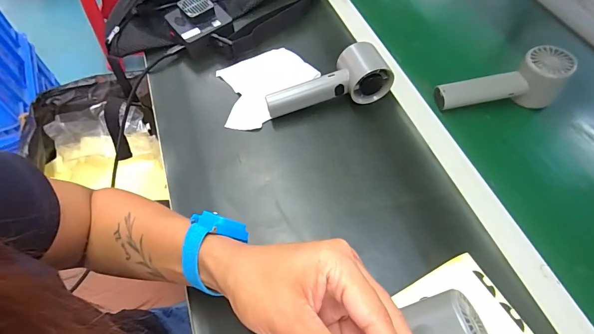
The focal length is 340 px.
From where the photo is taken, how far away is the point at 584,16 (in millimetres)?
553

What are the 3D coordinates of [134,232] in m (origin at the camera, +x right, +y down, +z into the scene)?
(-0.134, 0.054, 0.277)

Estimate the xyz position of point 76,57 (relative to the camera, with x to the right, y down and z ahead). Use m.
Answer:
(-1.438, -0.715, 2.195)

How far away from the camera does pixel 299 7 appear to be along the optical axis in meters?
0.53

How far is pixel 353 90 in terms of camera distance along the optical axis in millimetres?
422

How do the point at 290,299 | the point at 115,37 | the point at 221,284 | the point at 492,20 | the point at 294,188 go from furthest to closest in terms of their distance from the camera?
the point at 492,20 > the point at 115,37 > the point at 294,188 > the point at 221,284 > the point at 290,299

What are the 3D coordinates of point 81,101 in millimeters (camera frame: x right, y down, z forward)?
(-514, -156, 801)

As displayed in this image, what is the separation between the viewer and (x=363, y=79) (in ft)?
1.33

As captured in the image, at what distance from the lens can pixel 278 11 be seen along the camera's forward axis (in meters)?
0.52

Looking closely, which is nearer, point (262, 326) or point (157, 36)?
point (262, 326)

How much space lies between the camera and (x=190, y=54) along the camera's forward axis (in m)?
0.50

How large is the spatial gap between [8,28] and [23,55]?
0.279 ft

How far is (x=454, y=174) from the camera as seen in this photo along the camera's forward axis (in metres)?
0.38

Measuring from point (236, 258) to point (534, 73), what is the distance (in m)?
0.42

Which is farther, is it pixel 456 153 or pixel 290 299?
pixel 456 153

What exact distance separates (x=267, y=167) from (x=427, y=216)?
0.618 ft

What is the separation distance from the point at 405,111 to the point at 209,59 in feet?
0.95

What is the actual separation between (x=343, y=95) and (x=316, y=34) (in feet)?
0.46

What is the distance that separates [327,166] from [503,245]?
19.9 cm

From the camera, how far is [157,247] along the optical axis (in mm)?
262

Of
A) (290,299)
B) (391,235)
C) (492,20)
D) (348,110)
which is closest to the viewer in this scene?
(290,299)

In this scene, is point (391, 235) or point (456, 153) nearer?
point (391, 235)

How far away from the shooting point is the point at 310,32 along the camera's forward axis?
0.52 m
